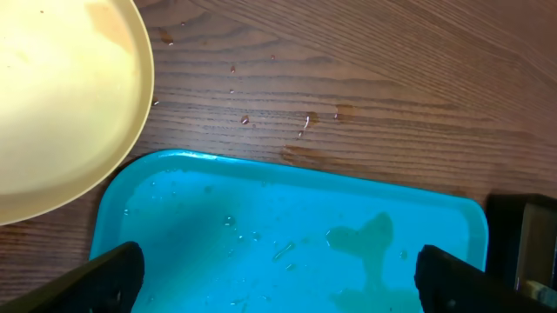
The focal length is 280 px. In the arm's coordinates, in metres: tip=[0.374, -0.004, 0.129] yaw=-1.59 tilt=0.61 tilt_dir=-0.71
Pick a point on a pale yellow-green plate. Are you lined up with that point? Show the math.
Pale yellow-green plate: at (52, 96)
Going straight down, the gripper lands at: (207, 200)
Error right in the image ≈ -0.099 m
Error up in the image ≈ 0.071 m
Image right, in the arm's axes = (cos(yaw), sin(yaw)) = (cos(-1.59), sin(-1.59)) = (-0.019, -1.000)
Image up, in the arm's axes = (-sin(yaw), cos(yaw)) = (1.000, -0.019)
Move = error right · image right + error up · image up = -0.099 · (-0.019, -1.000) + 0.071 · (1.000, -0.019) = (0.073, 0.098) m
Goal = tip + move = (0.374, -0.004) + (0.073, 0.098) = (0.447, 0.094) m
Length of the move = √(0.073² + 0.098²) = 0.122 m
Lined up (within 0.02 m)? 0.122 ≥ 0.02, so no
